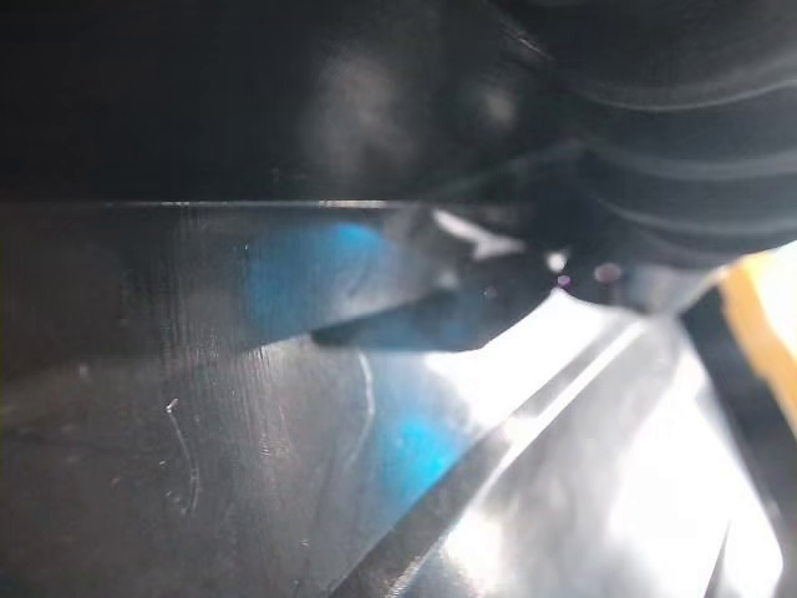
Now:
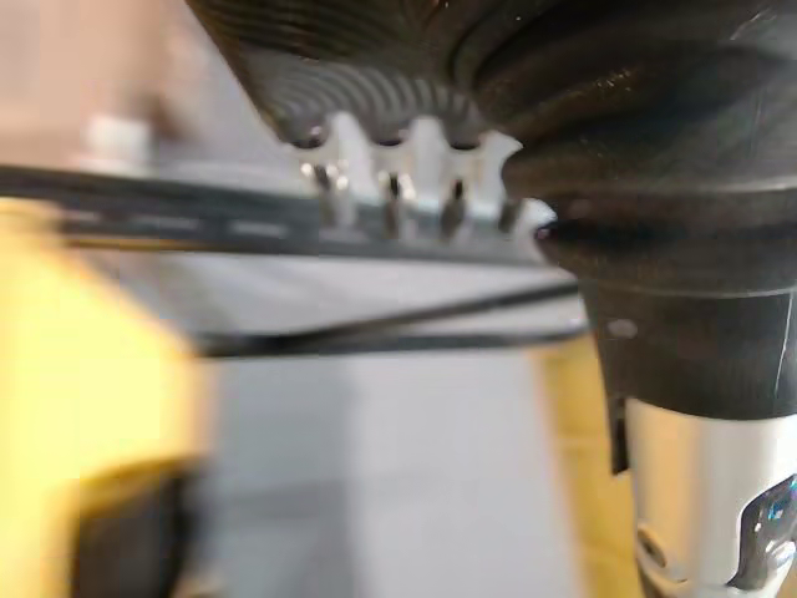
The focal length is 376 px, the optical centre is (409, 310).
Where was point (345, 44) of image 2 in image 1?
moved
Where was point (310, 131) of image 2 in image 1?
moved
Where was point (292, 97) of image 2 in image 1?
moved
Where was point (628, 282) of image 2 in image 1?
on the gripper
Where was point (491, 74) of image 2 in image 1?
on the gripper
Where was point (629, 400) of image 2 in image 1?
on the gripper
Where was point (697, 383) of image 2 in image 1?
on the gripper
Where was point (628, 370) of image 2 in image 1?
on the gripper
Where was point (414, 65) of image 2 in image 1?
moved
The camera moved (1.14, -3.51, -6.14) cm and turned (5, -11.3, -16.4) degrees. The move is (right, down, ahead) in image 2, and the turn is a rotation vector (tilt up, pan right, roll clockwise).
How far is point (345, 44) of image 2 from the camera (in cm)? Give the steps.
Same point in image 1: it moved, so can't triangulate
Depth ≈ 6.8 cm
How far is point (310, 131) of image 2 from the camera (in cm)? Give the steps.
Same point in image 1: it moved, so can't triangulate
Depth ≈ 10.1 cm
